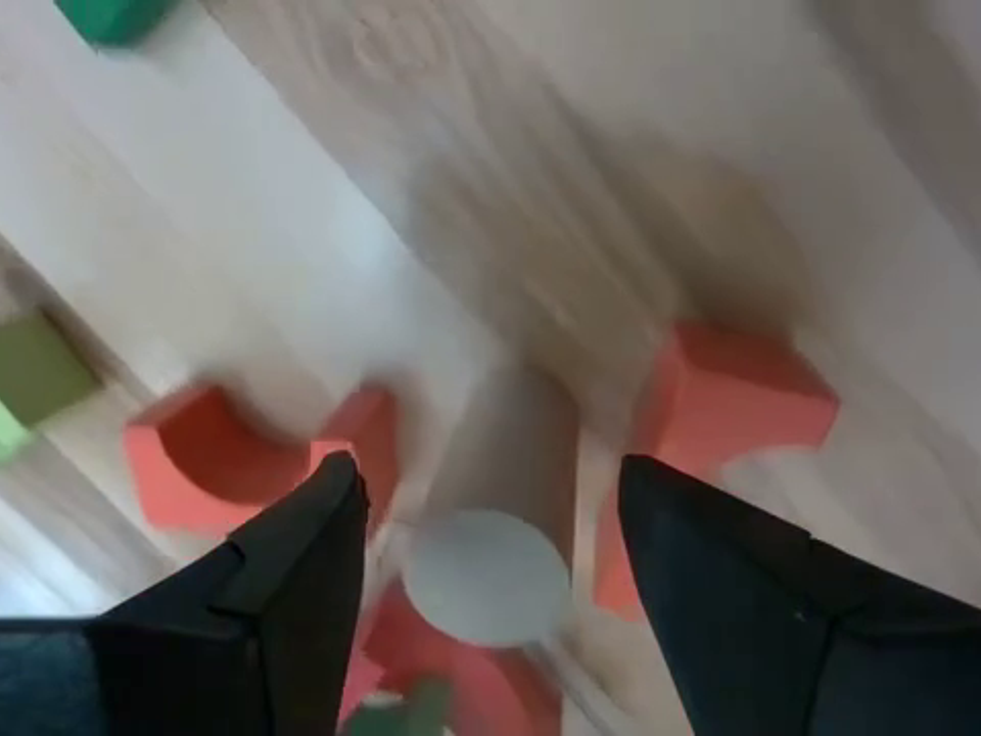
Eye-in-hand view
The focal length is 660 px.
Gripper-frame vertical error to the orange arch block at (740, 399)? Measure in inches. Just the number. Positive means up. 0.3
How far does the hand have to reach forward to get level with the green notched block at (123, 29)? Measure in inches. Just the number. 2.5
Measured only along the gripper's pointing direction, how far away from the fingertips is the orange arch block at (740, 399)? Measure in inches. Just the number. 0.8
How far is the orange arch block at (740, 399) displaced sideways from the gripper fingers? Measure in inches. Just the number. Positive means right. 1.9
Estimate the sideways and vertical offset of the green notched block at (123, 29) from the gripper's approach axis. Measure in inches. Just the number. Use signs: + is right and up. -3.1, 3.0
